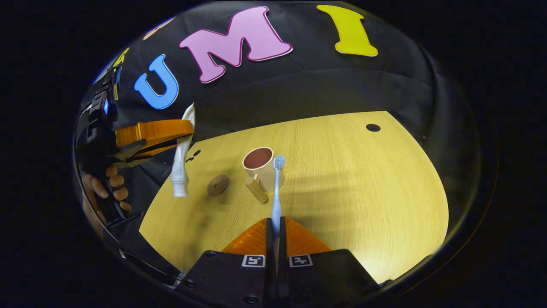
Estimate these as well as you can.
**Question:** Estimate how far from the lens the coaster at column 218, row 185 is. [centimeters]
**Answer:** 43.5 cm, roughly.

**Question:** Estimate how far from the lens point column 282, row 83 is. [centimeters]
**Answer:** 43.9 cm, roughly.

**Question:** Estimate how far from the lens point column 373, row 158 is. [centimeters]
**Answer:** 29.8 cm, roughly.

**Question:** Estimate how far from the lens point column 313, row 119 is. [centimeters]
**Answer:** 54.6 cm, roughly.

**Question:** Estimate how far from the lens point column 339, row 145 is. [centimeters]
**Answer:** 38.5 cm, roughly.

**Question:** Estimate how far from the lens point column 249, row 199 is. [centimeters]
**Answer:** 34.8 cm, roughly.

